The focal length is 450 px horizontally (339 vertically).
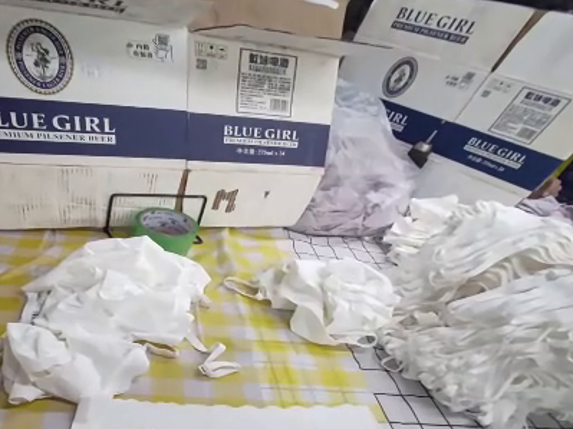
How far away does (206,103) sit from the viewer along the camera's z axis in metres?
0.715

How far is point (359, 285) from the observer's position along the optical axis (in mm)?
583

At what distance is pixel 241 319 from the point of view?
564 millimetres

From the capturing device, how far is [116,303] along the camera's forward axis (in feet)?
1.510

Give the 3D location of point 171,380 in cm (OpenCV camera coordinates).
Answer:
(-11.3, 22.2, 41.7)

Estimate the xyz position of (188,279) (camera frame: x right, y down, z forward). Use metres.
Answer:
(-0.120, 0.104, 0.555)

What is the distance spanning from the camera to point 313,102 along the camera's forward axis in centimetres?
80.9

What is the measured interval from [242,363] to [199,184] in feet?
1.269

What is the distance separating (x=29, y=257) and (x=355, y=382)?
473mm

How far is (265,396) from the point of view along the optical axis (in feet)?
1.430

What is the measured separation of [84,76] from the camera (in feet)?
2.036

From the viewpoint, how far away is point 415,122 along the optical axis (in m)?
1.230

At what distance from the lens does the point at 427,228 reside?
36.90 inches

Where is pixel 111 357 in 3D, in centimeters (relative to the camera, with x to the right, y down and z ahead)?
(-16.7, 18.0, 39.5)
